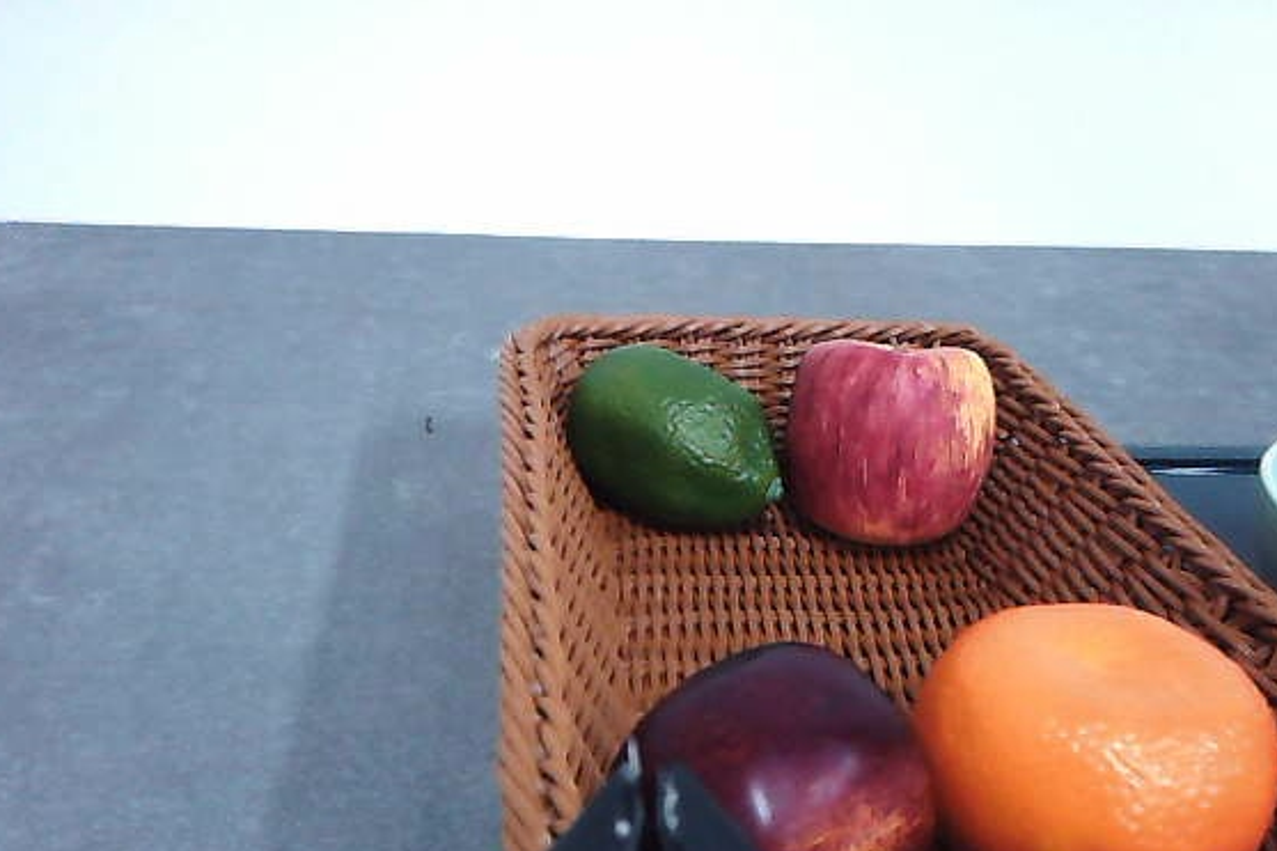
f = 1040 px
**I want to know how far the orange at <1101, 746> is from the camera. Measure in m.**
0.212

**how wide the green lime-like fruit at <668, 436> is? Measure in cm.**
5.7

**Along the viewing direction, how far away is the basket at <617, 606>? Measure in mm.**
333

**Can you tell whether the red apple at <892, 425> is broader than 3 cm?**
yes

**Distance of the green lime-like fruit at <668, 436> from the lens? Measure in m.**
0.348

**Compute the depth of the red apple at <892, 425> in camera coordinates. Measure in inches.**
13.1

